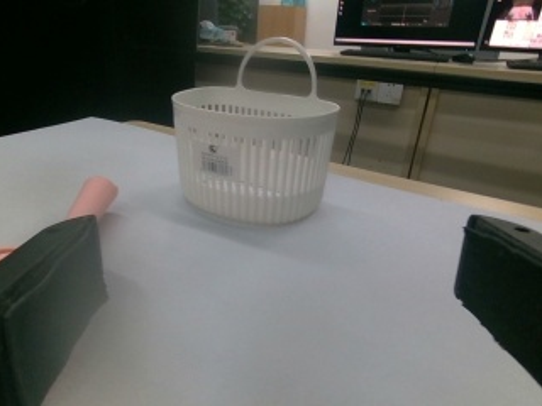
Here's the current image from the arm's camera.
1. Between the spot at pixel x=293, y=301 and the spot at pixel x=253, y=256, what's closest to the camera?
the spot at pixel x=293, y=301
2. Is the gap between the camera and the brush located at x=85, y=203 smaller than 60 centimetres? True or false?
true
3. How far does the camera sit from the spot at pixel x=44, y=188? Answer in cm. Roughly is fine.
38 centimetres
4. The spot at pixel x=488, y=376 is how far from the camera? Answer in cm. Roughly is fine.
20 centimetres
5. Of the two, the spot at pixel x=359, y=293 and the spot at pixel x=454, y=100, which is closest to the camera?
the spot at pixel x=359, y=293
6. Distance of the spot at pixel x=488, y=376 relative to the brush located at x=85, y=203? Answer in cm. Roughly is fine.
29 centimetres
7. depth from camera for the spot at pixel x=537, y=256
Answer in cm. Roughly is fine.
7 centimetres
